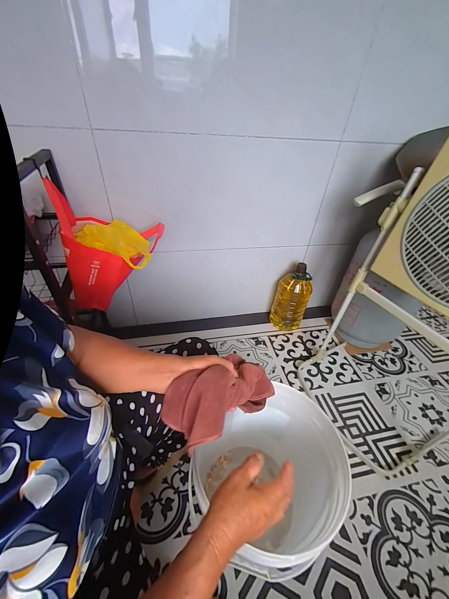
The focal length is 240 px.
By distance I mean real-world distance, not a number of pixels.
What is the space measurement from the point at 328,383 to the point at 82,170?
3.821ft

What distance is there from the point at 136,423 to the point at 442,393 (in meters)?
1.207

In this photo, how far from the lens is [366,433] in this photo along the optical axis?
0.867 metres

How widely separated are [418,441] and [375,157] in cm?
102.8

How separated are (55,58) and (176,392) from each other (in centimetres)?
78.8

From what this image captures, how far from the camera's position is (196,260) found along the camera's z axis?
1034 millimetres

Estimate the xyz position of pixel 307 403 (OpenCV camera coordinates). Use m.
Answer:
(0.191, 0.241, 0.563)

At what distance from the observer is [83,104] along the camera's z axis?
635 millimetres

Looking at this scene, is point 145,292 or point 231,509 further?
point 145,292

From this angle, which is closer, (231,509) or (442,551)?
(231,509)

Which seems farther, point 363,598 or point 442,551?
point 442,551

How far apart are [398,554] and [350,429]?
310 mm

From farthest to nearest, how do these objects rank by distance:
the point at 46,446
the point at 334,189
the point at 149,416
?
1. the point at 334,189
2. the point at 149,416
3. the point at 46,446

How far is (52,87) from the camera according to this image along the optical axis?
23.57 inches

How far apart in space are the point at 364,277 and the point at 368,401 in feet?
1.681

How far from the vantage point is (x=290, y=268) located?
3.814ft

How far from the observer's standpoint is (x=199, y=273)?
1.089 meters

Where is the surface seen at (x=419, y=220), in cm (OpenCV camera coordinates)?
(47.6, -19.2, 59.4)

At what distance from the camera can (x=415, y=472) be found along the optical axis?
774 millimetres

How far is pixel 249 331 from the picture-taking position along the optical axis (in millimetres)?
1206

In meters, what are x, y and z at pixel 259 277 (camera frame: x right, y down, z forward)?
(0.168, -0.106, 1.186)

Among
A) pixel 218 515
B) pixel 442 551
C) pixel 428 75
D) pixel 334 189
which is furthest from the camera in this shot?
pixel 334 189

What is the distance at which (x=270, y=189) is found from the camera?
964 mm
